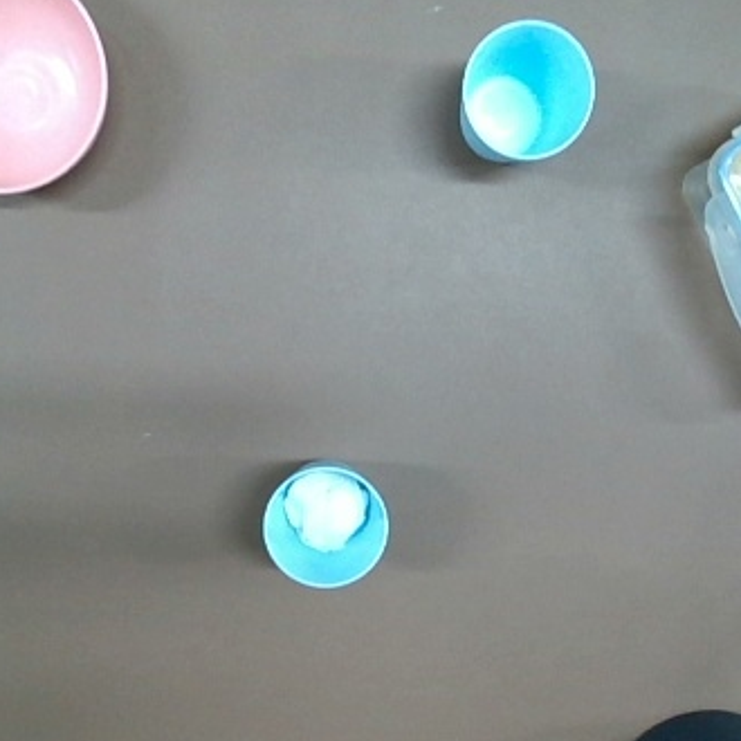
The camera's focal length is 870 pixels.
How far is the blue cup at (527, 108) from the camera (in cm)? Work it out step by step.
True span ≈ 8.4 cm
Opposite edges: (527, 21), (527, 160)
Span in the image = 160 - 21 = 139 px
Distance from the camera = focal length * true span / span in the image = 870 * 8.4 / 139 = 52.6 cm
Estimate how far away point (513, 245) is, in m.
0.594
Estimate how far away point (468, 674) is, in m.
0.651
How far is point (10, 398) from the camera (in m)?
0.592
